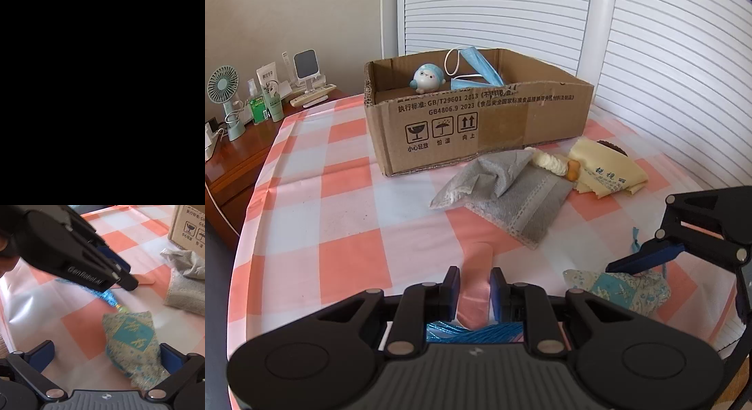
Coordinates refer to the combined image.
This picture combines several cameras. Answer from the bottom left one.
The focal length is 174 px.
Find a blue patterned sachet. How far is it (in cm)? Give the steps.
Location: (133, 341)
Opposite edges: (109, 357), (158, 342)
Span in the image = sqrt((158 - 109)^2 + (357 - 342)^2) = 51 px
Physical span: about 4.3 cm
Distance from the camera = focal length * physical span / span in the image = 174 * 4.3 / 51 = 14.7 cm
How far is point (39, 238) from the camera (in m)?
0.082
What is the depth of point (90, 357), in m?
0.152
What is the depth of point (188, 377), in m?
0.064
